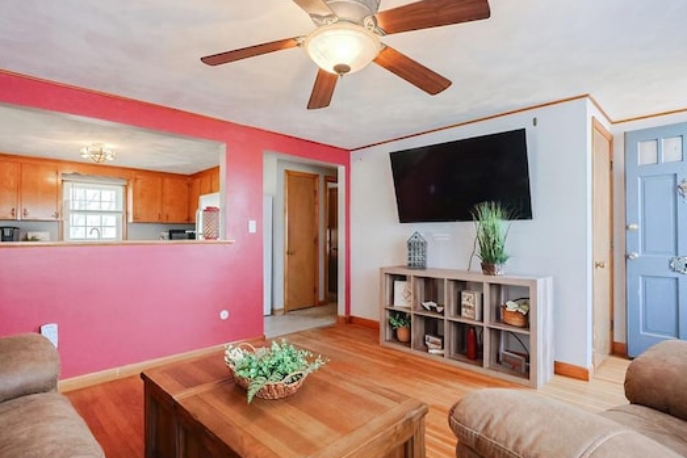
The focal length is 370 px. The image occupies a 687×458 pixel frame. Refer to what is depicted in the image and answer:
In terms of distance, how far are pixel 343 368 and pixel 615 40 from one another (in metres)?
2.90

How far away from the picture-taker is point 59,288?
2.63 metres

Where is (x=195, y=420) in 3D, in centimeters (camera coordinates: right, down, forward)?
(-52, 67, 127)

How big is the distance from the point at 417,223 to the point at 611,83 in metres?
2.01

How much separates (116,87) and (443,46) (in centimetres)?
232

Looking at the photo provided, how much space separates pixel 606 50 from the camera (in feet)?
7.19

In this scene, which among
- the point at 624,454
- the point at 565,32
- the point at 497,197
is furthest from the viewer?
the point at 497,197

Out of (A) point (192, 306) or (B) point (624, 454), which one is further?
(A) point (192, 306)

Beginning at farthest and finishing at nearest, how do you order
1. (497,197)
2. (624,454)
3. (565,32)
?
(497,197) > (565,32) > (624,454)

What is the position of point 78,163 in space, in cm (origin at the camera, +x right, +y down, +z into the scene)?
(-387, -96, 530)

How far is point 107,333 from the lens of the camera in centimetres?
282

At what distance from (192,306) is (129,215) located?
339 cm

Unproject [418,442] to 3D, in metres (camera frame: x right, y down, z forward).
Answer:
(0.27, 0.79, 1.33)

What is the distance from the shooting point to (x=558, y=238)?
118 inches

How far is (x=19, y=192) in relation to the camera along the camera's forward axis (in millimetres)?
4841

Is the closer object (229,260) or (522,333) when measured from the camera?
(522,333)

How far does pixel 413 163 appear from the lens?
3.84 metres

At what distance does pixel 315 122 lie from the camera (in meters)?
3.57

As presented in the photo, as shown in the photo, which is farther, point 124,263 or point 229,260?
point 229,260

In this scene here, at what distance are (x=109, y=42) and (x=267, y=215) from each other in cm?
333

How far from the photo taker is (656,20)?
1888mm

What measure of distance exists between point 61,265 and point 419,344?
307 cm

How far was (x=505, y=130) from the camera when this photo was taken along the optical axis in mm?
3329
